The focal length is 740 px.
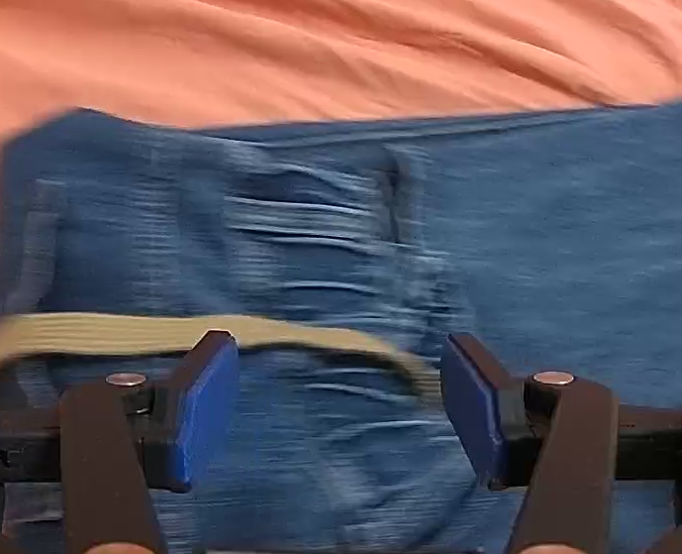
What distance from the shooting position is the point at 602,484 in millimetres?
77

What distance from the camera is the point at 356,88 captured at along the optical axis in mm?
411

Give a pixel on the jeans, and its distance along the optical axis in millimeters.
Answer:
(534,224), 400 millimeters

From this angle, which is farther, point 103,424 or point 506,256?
point 506,256

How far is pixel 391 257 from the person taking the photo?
0.316 metres

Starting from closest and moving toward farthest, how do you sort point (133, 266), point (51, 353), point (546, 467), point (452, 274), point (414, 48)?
point (546, 467)
point (51, 353)
point (133, 266)
point (452, 274)
point (414, 48)

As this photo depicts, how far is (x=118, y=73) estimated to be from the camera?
0.370 m

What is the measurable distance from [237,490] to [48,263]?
11.6cm

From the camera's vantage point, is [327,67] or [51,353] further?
[327,67]

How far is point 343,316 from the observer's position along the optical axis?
0.967ft

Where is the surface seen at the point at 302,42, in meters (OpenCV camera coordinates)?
(-0.022, -0.134, 0.403)

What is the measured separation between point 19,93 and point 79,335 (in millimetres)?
171

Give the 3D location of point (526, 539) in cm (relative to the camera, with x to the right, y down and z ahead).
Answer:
(1.8, 2.6, 6.8)

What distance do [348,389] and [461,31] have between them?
0.275 m

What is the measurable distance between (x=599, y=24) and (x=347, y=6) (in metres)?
0.204

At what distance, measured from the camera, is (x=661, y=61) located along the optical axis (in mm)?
497

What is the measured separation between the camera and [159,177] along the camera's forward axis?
0.304m

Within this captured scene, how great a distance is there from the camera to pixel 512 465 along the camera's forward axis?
100 millimetres
